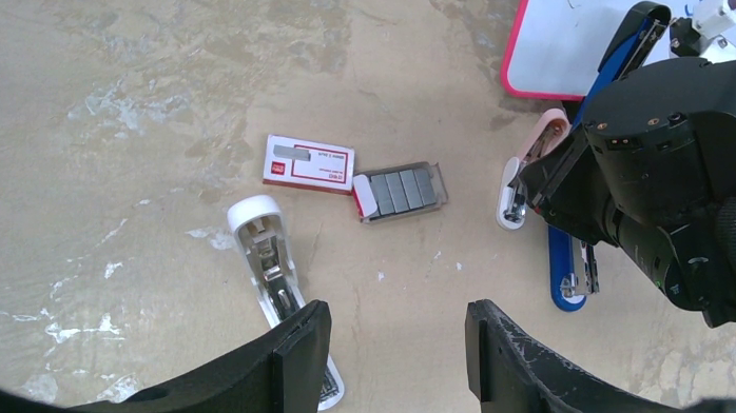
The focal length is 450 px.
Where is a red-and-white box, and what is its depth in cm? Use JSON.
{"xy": [310, 165], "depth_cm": 35.6}
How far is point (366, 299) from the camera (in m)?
0.367
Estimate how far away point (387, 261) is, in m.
0.379
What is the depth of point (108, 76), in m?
0.332
